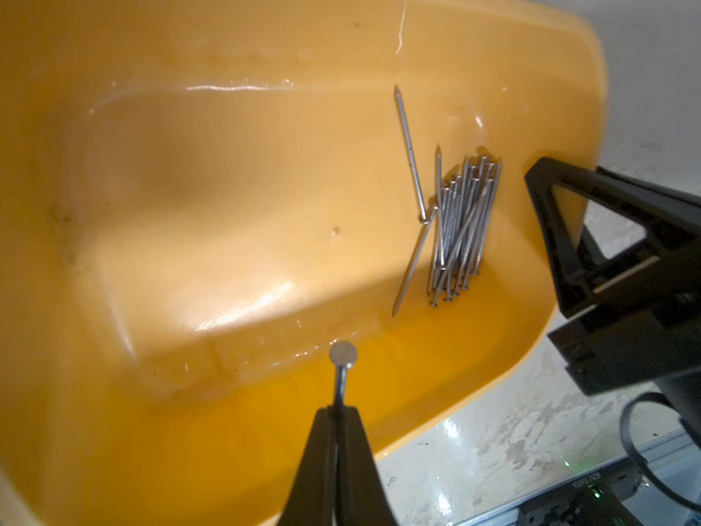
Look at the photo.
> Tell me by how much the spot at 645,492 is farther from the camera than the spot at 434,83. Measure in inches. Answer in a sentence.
With the spot at 434,83 set to zero depth, the spot at 645,492 sits at 10.9in.
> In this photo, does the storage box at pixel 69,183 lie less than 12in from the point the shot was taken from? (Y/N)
Y
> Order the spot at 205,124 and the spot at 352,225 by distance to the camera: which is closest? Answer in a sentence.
The nearer to the camera, of the spot at 205,124 and the spot at 352,225, is the spot at 205,124.
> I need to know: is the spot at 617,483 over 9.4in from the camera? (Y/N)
Y
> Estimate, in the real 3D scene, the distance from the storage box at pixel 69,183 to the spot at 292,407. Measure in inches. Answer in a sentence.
A straight line from the storage box at pixel 69,183 to the spot at 292,407 would be 5.7in long.
